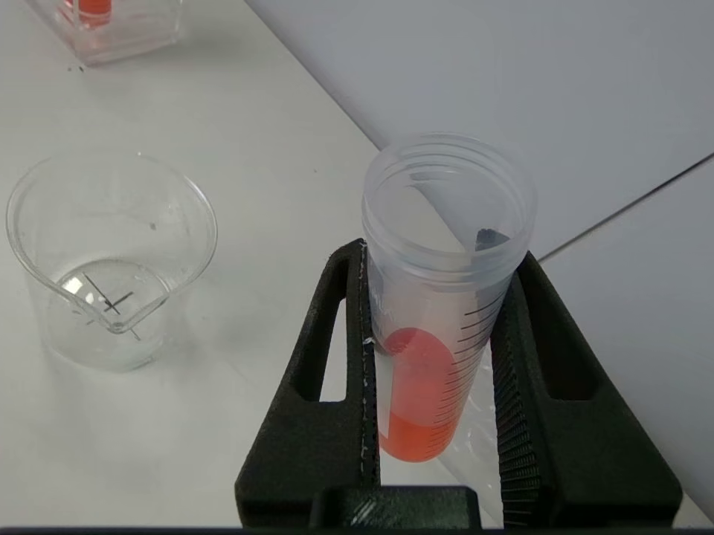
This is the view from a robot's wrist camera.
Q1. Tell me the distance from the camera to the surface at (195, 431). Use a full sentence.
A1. The surface at (195, 431) appears at a camera distance of 0.285 metres.

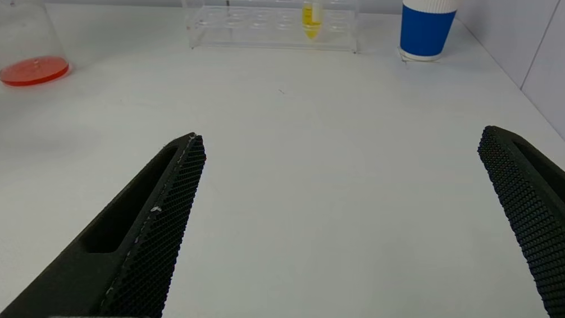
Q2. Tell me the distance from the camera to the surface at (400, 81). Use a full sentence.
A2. The surface at (400, 81) appears at a camera distance of 0.444 metres.

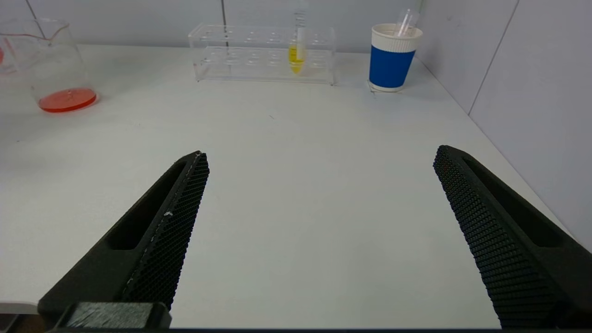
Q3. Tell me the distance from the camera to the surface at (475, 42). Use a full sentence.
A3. The surface at (475, 42) appears at a camera distance of 0.434 metres.

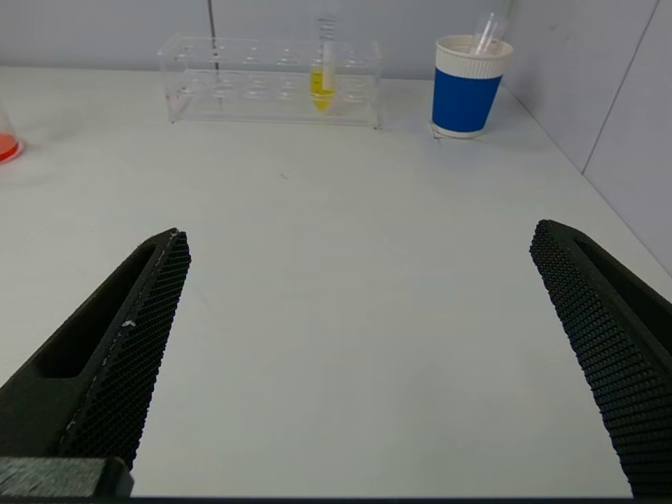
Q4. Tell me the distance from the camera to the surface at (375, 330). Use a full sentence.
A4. The surface at (375, 330) appears at a camera distance of 0.284 metres.

